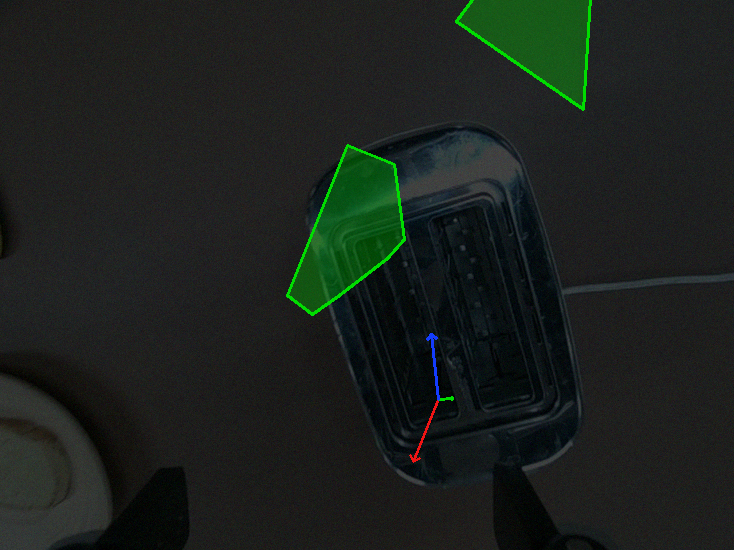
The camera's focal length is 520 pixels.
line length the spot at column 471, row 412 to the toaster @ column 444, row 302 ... 0.083 metres.
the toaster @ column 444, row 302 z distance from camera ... 0.351 metres.
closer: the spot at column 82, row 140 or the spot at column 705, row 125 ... The spot at column 705, row 125.
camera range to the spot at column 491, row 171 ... 0.326 metres.
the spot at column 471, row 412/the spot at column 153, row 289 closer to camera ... The spot at column 471, row 412.
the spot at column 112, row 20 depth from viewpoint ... 0.529 metres.
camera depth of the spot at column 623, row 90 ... 0.474 metres.
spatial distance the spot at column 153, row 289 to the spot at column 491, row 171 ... 0.410 metres.
